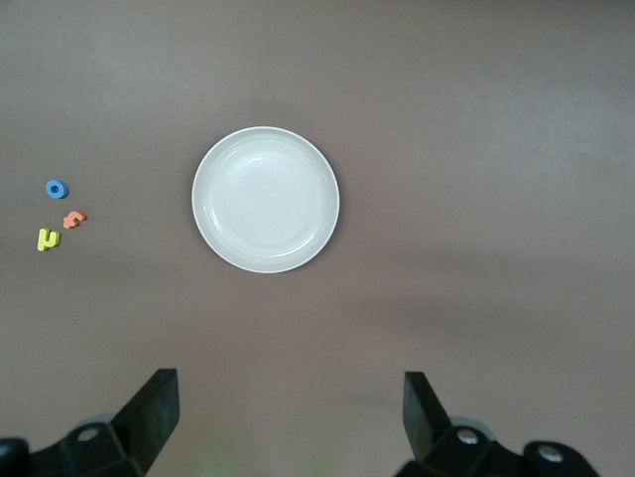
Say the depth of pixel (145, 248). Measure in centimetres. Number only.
55.6
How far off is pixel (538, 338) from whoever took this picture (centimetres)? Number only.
58.8
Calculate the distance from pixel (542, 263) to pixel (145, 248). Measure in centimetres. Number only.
58.3
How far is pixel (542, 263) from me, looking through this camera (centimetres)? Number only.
56.3
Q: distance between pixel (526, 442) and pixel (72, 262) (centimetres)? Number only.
76.7
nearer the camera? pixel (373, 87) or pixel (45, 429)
pixel (373, 87)
